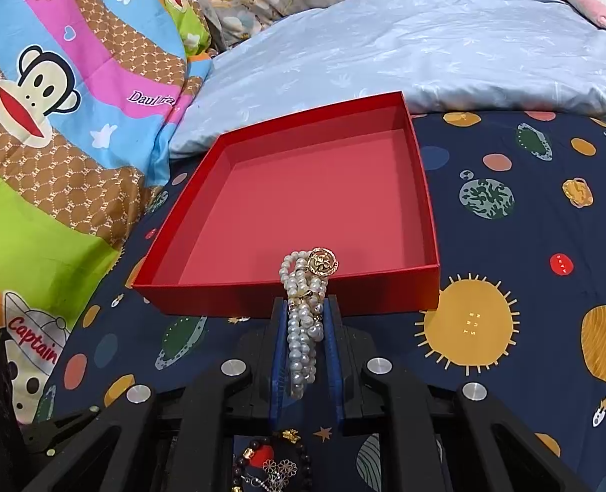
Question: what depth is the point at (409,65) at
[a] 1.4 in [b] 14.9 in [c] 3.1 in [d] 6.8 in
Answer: b

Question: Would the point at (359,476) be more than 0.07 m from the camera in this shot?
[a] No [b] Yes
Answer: b

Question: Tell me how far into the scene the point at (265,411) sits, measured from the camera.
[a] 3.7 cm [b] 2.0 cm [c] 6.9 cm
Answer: c

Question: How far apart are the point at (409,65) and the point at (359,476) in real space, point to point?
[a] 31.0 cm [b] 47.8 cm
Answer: b

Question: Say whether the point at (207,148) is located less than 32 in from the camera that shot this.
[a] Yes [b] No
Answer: a

